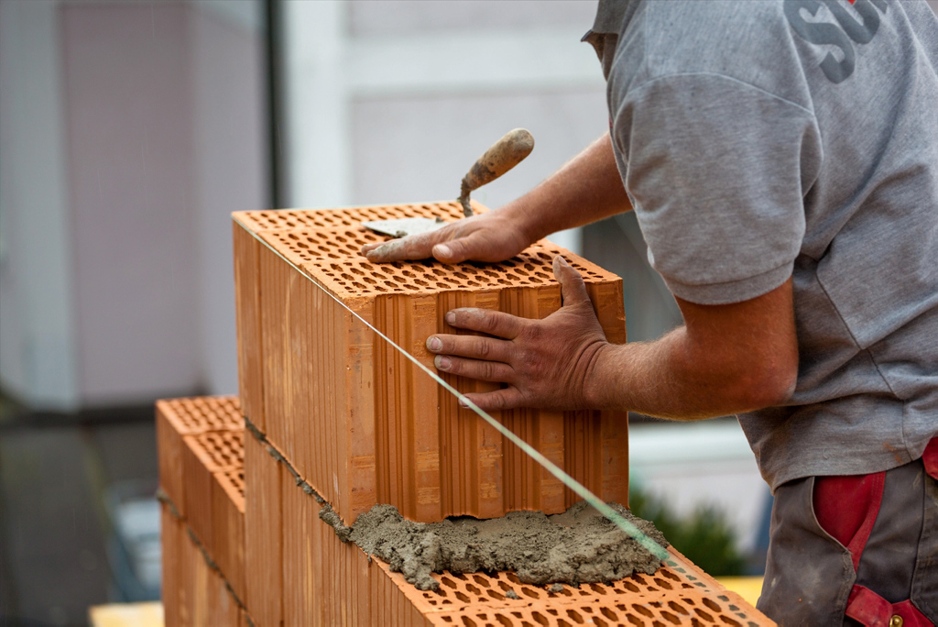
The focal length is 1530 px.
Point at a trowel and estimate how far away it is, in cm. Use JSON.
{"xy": [471, 183], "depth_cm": 186.1}
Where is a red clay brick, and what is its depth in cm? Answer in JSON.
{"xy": [387, 394], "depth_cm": 161.3}
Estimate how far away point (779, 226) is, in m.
1.394
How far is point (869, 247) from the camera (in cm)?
148.9
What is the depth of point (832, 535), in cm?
154.4
